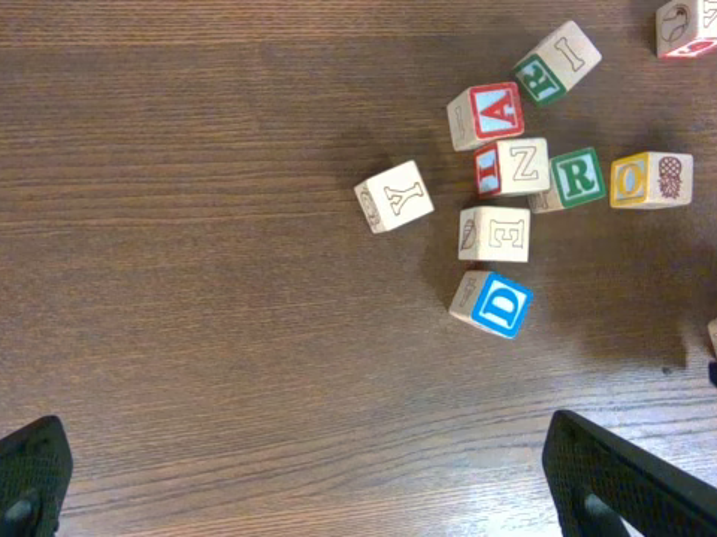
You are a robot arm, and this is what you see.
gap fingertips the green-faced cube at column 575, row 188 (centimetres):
25
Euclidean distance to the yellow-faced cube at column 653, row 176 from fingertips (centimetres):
29
